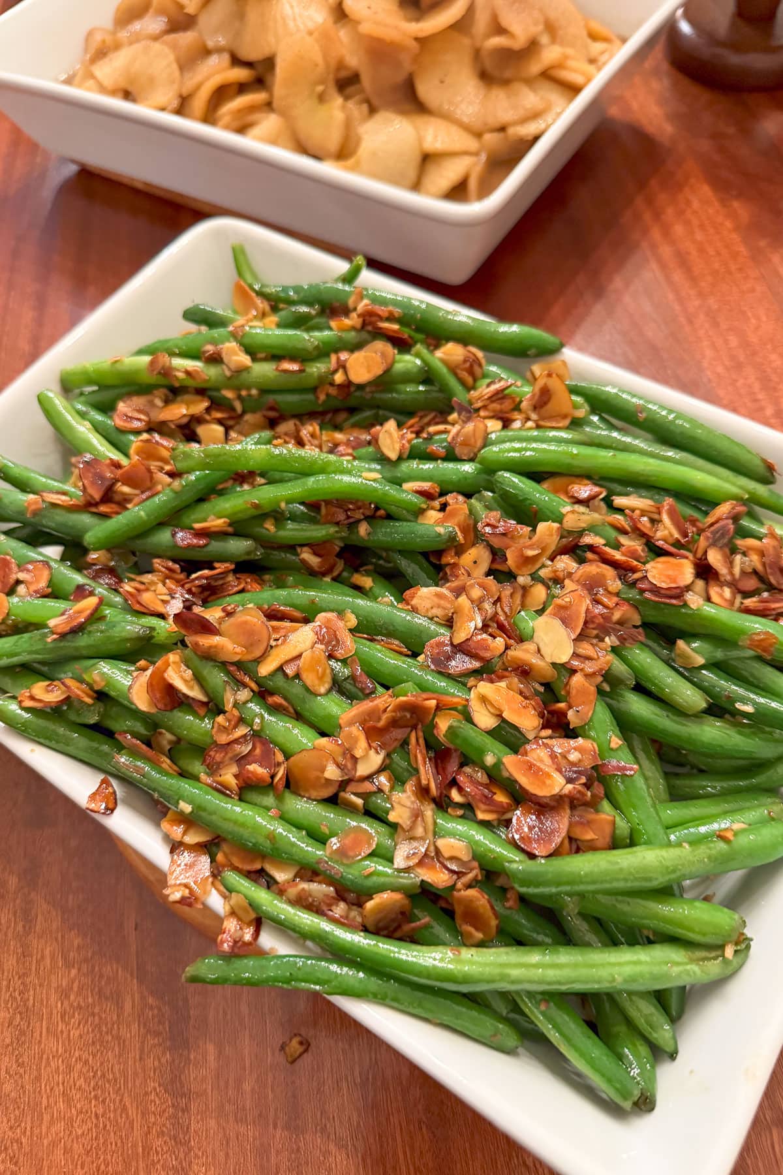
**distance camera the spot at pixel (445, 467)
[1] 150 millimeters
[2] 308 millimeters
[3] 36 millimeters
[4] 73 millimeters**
[2]

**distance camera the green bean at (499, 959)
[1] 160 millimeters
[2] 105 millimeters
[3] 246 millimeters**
[3]

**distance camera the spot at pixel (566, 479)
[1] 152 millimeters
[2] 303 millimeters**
[2]

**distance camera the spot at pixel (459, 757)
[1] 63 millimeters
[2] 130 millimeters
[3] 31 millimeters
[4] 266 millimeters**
[4]

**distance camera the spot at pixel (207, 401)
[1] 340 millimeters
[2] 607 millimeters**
[1]

